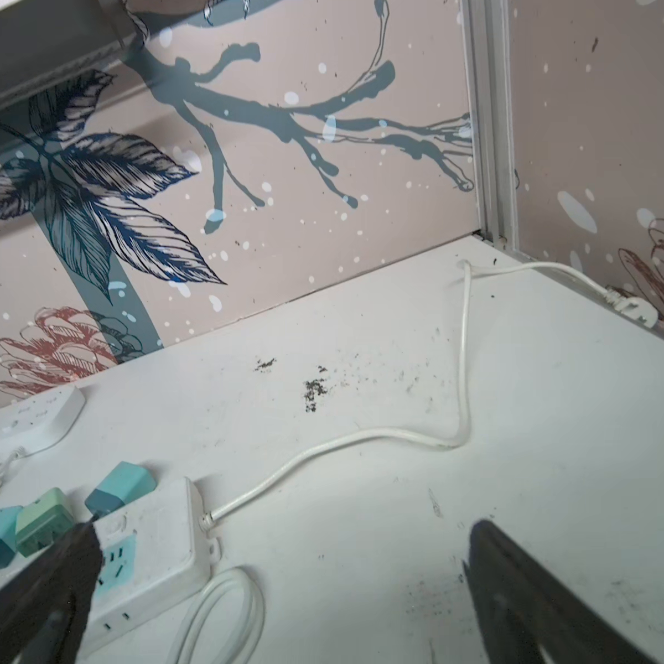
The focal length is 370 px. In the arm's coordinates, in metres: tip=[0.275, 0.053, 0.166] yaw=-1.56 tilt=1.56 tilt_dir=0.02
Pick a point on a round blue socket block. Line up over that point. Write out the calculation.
Round blue socket block: at (128, 482)
Spot straight below the gripper: below the image
Offset right in the image ≈ -0.188 m
Offset up in the image ≈ 0.176 m
Image right, in the arm's axes = (cos(yaw), sin(yaw)) = (cos(-1.56), sin(-1.56)) = (0.011, -1.000)
Image up, in the arm's axes = (-sin(yaw), cos(yaw)) = (1.000, 0.011)
Move = offset right × image right + offset up × image up = -0.188 × (0.011, -1.000) + 0.176 × (1.000, 0.011) = (0.174, 0.190) m
Goal = tip + move = (0.275, 0.053) + (0.174, 0.190) = (0.449, 0.243) m
Distance to move = √(0.174² + 0.190²) = 0.258 m
Lined up before the move (within 0.02 m)? 0.258 ≥ 0.02, so no
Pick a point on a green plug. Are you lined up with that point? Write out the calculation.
Green plug: at (43, 522)
Spot straight below the gripper: below the image
Offset right in the image ≈ -0.265 m
Offset up in the image ≈ 0.159 m
Image right, in the arm's axes = (cos(yaw), sin(yaw)) = (cos(-1.56), sin(-1.56)) = (0.011, -1.000)
Image up, in the arm's axes = (-sin(yaw), cos(yaw)) = (1.000, 0.011)
Move = offset right × image right + offset up × image up = -0.265 × (0.011, -1.000) + 0.159 × (1.000, 0.011) = (0.156, 0.267) m
Goal = tip + move = (0.275, 0.053) + (0.156, 0.267) = (0.431, 0.320) m
Distance to move = √(0.156² + 0.267²) = 0.309 m
Lined up (within 0.02 m)? 0.309 ≥ 0.02, so no
